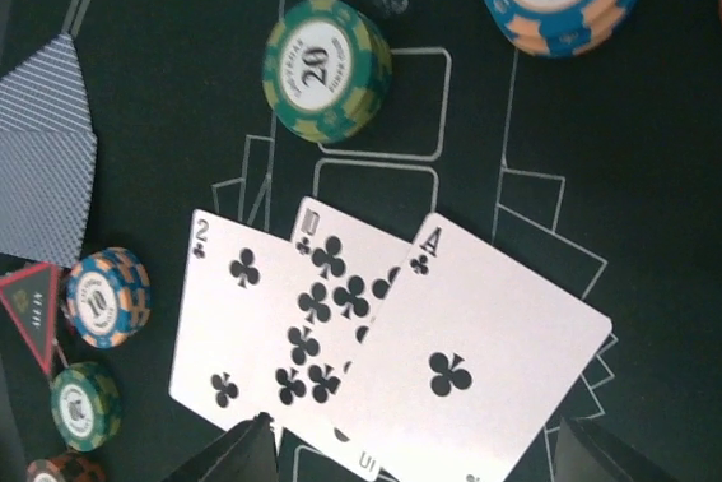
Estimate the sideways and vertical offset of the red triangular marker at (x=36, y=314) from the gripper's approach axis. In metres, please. left 0.185 m / down 0.054 m
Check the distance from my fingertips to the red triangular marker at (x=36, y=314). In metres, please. 0.235 m
